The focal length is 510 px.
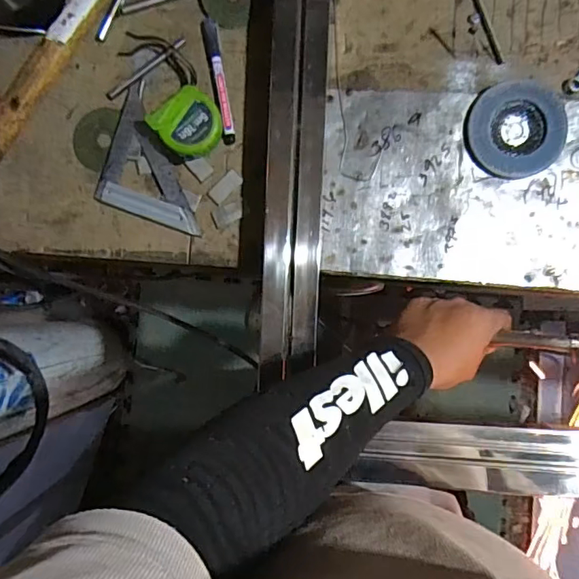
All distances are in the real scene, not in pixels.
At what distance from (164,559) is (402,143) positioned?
0.437 metres

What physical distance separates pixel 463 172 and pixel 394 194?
0.073 meters

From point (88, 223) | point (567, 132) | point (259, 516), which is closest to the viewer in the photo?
point (259, 516)

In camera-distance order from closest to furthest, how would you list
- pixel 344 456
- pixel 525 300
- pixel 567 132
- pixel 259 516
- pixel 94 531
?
pixel 94 531 < pixel 259 516 < pixel 344 456 < pixel 567 132 < pixel 525 300

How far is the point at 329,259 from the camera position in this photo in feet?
1.761

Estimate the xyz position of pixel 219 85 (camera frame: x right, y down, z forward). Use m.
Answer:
(-0.073, -0.215, 0.534)

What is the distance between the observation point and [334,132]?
1.744 feet

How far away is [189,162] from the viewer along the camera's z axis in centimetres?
54.3

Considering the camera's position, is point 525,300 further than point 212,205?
Yes

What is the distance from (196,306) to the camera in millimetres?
1379

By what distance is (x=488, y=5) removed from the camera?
51.1 centimetres

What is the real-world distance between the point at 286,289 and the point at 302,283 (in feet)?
0.070

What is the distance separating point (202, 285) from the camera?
4.443 feet

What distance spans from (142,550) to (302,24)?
482 millimetres

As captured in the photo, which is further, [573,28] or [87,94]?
[87,94]

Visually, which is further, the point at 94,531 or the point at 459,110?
the point at 459,110

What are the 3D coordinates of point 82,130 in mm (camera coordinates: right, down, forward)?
(-229, -175, 559)

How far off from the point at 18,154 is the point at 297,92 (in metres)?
0.320

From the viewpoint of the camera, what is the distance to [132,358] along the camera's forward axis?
4.461 feet

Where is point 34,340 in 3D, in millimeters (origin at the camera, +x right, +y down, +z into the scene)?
(-505, 102, 1005)

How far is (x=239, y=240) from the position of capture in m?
0.545

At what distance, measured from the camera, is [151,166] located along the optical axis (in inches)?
21.50

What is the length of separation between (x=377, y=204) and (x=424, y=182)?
0.171 feet
